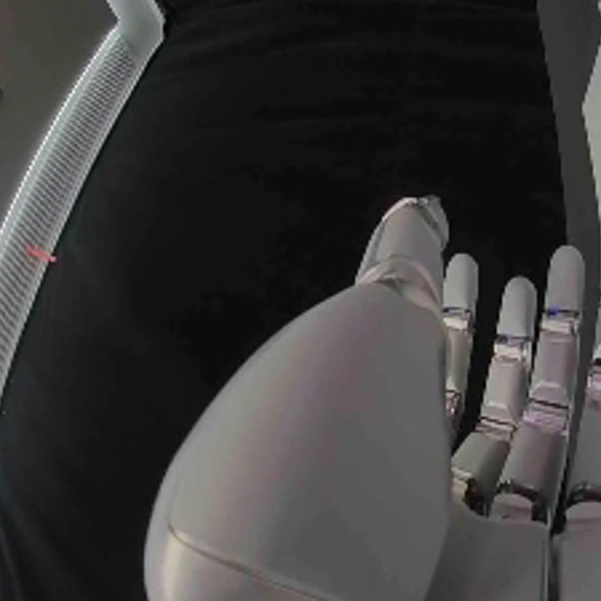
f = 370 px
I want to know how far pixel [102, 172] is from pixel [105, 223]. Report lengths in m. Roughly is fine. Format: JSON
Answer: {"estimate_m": 0.25}
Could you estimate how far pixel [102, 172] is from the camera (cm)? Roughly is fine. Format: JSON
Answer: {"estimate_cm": 130}
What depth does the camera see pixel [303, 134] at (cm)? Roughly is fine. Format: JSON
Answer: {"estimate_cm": 94}
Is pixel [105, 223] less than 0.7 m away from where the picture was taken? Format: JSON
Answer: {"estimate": false}
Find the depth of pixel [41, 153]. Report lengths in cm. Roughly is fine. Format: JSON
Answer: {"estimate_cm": 121}
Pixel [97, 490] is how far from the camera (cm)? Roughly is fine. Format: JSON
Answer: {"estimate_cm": 85}
